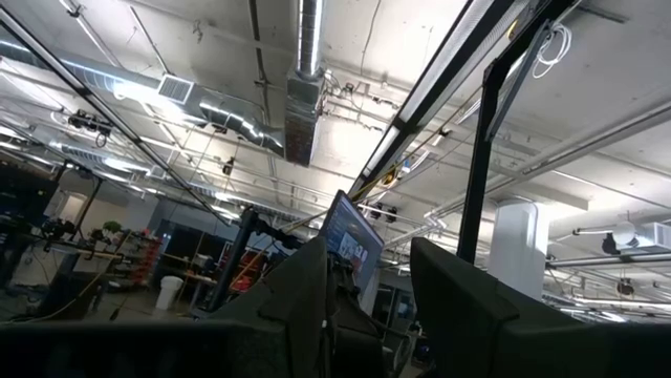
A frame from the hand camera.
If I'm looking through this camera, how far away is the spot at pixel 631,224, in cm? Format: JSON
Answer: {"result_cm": 328}
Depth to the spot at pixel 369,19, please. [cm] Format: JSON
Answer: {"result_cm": 218}
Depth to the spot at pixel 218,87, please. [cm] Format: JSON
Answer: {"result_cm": 329}
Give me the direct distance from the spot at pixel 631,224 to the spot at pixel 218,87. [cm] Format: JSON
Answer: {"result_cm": 425}
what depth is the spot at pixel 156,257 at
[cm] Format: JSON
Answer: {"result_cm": 494}
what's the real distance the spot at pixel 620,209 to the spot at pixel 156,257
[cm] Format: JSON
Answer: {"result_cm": 570}
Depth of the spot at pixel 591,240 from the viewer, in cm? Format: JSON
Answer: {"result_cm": 380}
